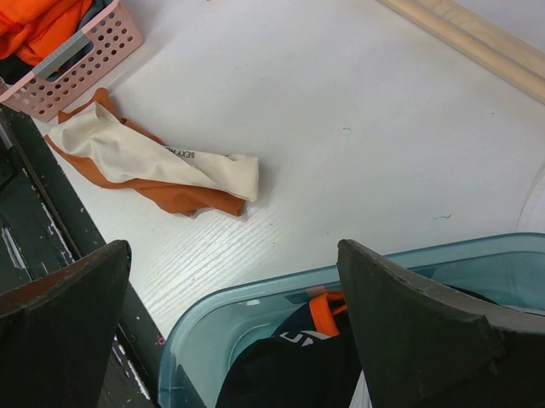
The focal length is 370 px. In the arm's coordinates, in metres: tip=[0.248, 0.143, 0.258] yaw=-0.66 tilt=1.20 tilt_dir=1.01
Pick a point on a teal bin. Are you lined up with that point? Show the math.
Teal bin: pixel (531, 271)
Where the gripper would land if lowered vertically: (284, 283)
Error right in the image ≈ 0.192 m
Error up in the image ≈ 0.006 m
Image right, in the arm's axes = (cos(yaw), sin(yaw)) = (cos(-0.66), sin(-0.66)) = (0.790, -0.613)
Image up, in the arm's axes = (-sin(yaw), cos(yaw)) = (0.613, 0.790)
Move = error right × image right + error up × image up = 0.192 × (0.790, -0.613) + 0.006 × (0.613, 0.790) = (0.155, -0.113) m
Target = tip + move = (0.248, 0.143) + (0.155, -0.113) = (0.403, 0.030) m
Distance to move = √(0.155² + (-0.113)²) = 0.192 m
Lined up (within 0.02 m)? 0.192 ≥ 0.02, so no
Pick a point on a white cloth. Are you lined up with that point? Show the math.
White cloth: pixel (128, 156)
Where the gripper would land if lowered vertically: (284, 283)
Error right in the image ≈ -0.186 m
Error up in the image ≈ 0.158 m
Image right, in the arm's axes = (cos(yaw), sin(yaw)) = (cos(-0.66), sin(-0.66)) = (0.790, -0.613)
Image up, in the arm's axes = (-sin(yaw), cos(yaw)) = (0.613, 0.790)
Move = error right × image right + error up × image up = -0.186 × (0.790, -0.613) + 0.158 × (0.613, 0.790) = (-0.050, 0.239) m
Target = tip + move = (0.248, 0.143) + (-0.050, 0.239) = (0.198, 0.382) m
Distance to move = √((-0.050)² + 0.239²) = 0.244 m
Lined up (within 0.02 m)? 0.244 ≥ 0.02, so no
